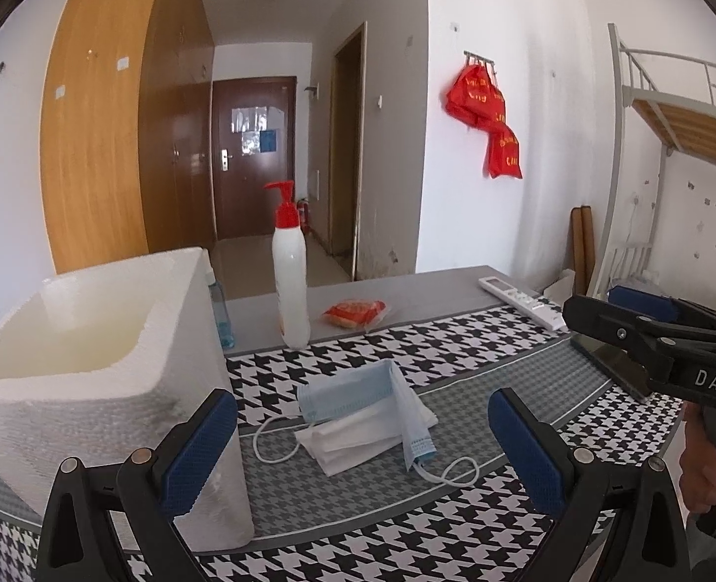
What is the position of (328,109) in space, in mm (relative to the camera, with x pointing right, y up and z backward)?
(-283, 1734, -2521)

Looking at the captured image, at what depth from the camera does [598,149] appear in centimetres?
163.5

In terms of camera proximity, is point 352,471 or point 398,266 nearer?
point 352,471

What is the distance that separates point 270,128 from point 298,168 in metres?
0.64

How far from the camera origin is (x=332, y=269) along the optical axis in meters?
2.67

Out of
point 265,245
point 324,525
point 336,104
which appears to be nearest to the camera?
point 324,525

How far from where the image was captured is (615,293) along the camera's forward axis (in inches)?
6.50

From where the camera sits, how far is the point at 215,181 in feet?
10.56

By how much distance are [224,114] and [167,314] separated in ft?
12.50

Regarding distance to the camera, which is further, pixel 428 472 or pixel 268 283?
pixel 268 283

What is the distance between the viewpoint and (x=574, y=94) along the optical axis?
1.37 m

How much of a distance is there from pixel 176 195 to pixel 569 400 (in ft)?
6.86

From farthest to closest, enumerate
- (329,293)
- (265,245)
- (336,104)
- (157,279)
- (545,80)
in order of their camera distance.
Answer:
1. (265,245)
2. (336,104)
3. (545,80)
4. (329,293)
5. (157,279)

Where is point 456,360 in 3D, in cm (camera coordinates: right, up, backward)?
(12.1, -8.5, -35.2)

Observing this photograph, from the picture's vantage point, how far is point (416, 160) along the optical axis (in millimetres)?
1341

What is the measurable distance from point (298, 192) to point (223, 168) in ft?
3.29

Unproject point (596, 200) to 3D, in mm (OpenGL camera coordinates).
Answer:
(1883, 739, -1782)

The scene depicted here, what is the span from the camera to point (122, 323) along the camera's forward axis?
199 millimetres

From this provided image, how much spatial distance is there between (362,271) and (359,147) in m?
0.90

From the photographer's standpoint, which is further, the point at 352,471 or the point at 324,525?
the point at 352,471

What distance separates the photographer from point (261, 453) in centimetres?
22.7

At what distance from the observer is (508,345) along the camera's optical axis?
380 mm

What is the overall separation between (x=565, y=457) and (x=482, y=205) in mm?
1628
